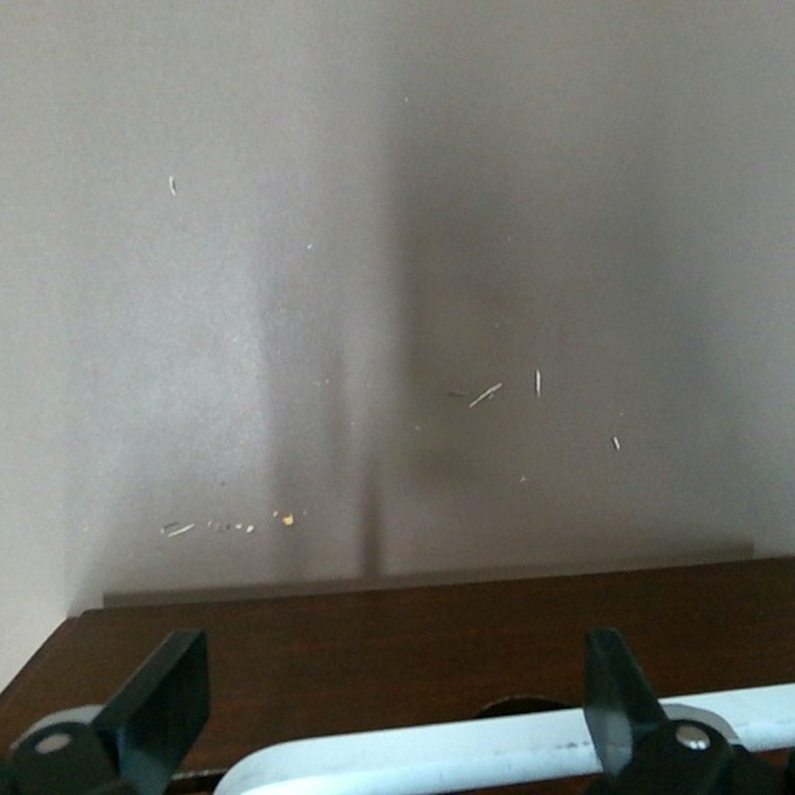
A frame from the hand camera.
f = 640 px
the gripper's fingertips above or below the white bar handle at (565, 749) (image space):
above
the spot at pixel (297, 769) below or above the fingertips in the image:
below
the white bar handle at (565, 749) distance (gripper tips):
0.048 m
